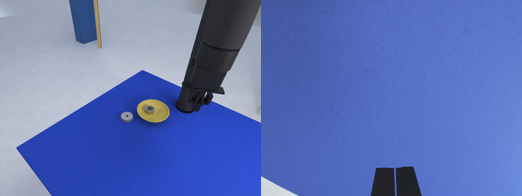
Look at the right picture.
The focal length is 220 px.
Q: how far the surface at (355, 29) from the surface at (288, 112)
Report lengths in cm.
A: 18.1 centimeters
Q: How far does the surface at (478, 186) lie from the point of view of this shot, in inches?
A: 16.5 inches
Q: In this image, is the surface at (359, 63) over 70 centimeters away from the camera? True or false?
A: false
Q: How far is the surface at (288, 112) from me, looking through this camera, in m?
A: 0.347 meters
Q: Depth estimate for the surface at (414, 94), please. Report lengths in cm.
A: 33.2 centimeters
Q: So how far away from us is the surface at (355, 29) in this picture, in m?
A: 0.292 meters
